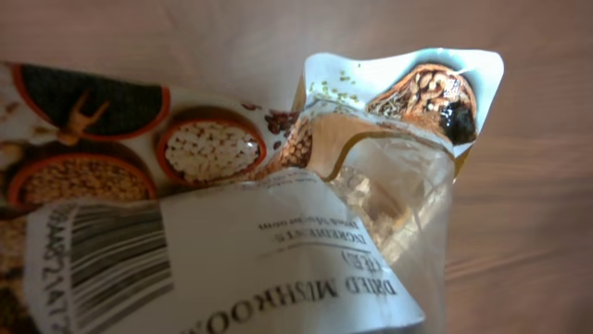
From the camera, the point at column 538, row 185 is more distant than the point at column 182, row 14 by 4.9 inches.
The distance from the camera to the point at column 454, row 49 is 13.0 inches.
The camera is separated from the point at column 540, row 98 by 14.4 inches.
The estimated depth of the point at column 528, row 160 from the camera is 15.1 inches.
The range from the camera to the point at column 542, row 72 is 14.1 inches.
In this image, the depth of the point at column 507, row 23 is roughly 13.2 inches.
The point at column 182, row 14 lies at a distance from the point at column 542, row 72 of about 16.2 inches.
A string stretched from the point at column 454, row 49 to the point at column 540, row 98 would measure 5.5 inches.
